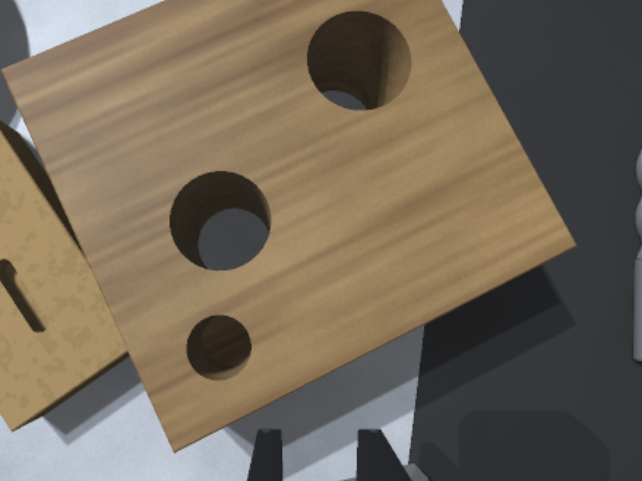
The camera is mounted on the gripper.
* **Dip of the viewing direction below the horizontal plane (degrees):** 80
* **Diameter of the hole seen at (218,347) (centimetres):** 1.7
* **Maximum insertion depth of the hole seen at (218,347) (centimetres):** 2.9
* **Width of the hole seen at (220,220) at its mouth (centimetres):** 2.7
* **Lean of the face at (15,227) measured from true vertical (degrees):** 90
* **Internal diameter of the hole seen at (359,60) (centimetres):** 2.9
